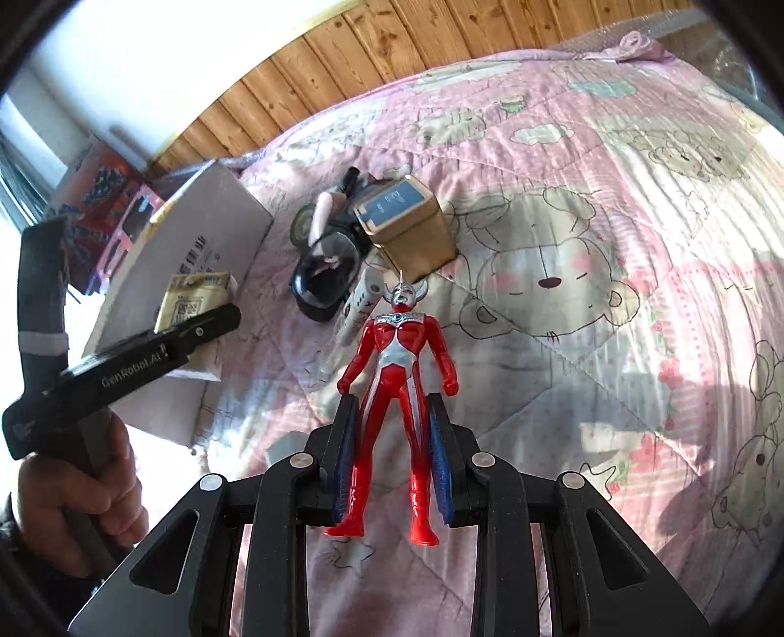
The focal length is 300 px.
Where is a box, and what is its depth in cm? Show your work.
Pixel: (404, 222)
Opposite edges: (377, 248), (441, 210)
Size in the image = √((441 − 377)² + (248 − 210)²) = 74 px
Actual size ≈ 4.6 cm
Distance from the camera = focal length × actual size / size in the image = 300 × 4.6 / 74 = 18.6 cm
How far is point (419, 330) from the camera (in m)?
0.134
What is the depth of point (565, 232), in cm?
16.8
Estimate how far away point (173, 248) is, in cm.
23.7
